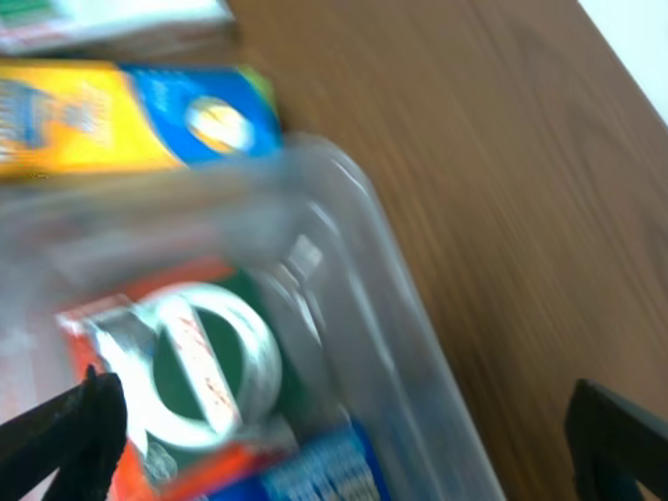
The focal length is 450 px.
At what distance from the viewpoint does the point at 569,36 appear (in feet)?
1.301

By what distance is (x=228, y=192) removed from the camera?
237 mm

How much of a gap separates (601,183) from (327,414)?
277mm

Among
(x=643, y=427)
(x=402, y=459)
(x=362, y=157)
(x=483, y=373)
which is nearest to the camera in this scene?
(x=643, y=427)

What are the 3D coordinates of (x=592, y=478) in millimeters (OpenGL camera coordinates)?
(50, -44, -86)

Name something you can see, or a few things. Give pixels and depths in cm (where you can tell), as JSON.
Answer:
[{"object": "blue pack", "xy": [323, 475], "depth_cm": 18.9}, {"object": "white-and-green tape roll", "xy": [203, 365]}]

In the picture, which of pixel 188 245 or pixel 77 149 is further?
pixel 188 245

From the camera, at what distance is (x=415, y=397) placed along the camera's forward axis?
246 millimetres

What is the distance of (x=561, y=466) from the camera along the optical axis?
25.8cm

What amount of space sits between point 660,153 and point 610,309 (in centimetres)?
16.9

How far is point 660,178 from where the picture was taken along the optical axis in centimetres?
36.7

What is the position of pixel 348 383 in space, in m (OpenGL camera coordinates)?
(0.008, -0.070, -0.239)

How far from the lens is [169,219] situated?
0.776ft

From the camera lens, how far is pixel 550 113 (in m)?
0.355

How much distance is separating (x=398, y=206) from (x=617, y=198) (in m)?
0.191

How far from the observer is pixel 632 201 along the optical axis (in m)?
0.349

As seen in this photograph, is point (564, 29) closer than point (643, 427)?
No

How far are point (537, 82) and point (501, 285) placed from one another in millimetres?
186
